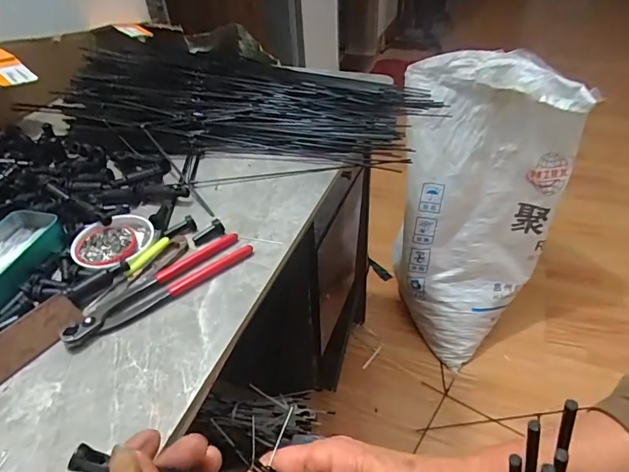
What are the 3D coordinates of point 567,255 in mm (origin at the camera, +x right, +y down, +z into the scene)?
(958, 72, 1691)

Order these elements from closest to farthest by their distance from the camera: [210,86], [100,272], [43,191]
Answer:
1. [100,272]
2. [43,191]
3. [210,86]

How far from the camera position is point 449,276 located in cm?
123.6

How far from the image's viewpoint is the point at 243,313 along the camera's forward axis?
445mm

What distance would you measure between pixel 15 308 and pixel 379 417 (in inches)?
37.79

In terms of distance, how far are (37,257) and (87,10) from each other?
0.90 m

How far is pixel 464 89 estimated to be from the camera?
100.1 centimetres

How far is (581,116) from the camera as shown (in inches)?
40.69

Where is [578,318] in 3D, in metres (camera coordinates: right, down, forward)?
(0.876, 0.274, 1.478)

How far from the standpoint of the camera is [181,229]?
0.54 meters

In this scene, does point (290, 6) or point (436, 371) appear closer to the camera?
point (436, 371)

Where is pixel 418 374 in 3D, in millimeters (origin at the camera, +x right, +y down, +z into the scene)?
(293, 392, 1263)

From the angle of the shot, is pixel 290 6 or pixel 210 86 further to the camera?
pixel 290 6

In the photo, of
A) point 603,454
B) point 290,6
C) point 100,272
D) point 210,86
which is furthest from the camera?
point 290,6

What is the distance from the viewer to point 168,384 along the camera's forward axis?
0.38 m

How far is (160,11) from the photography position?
1.20 metres

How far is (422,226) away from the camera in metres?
1.18

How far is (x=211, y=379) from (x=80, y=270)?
205mm

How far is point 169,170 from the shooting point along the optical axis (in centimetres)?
65.0

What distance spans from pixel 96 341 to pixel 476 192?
957 millimetres

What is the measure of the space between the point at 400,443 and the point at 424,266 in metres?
0.46

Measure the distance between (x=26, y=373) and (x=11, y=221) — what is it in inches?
8.49

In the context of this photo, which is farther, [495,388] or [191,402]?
[495,388]
